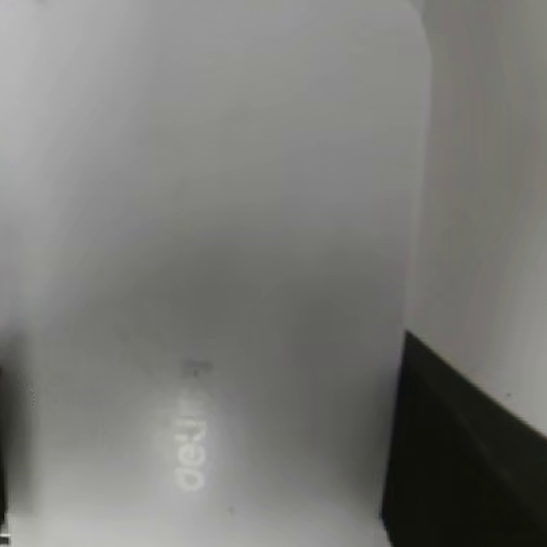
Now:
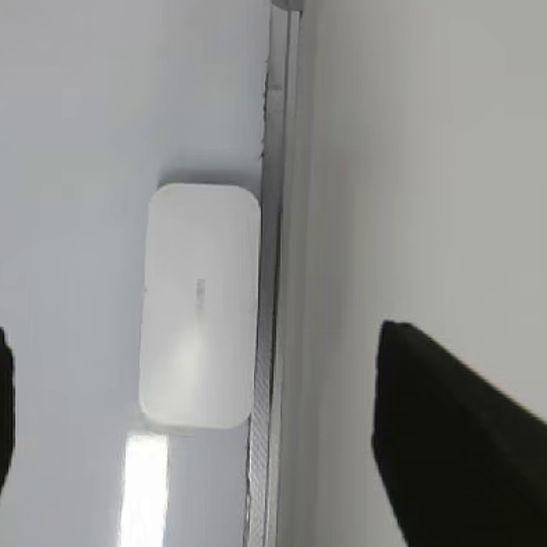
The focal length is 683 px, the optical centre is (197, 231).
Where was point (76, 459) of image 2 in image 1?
out of view
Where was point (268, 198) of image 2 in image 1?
out of view
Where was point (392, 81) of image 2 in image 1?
out of view
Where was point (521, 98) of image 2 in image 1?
out of view
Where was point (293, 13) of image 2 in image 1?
out of view
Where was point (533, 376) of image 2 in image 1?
out of view
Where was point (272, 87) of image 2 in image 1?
out of view
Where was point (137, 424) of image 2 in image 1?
out of view
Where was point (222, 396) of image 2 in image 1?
out of view
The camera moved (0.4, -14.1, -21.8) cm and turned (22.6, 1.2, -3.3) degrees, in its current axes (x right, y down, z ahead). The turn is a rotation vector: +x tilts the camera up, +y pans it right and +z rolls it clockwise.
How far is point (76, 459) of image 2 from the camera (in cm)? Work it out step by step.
Same point in image 1: out of view, so can't triangulate
Depth by eye ≈ 37.1 cm
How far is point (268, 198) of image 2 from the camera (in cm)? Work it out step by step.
Same point in image 1: out of view, so can't triangulate
Depth by eye ≈ 38.5 cm
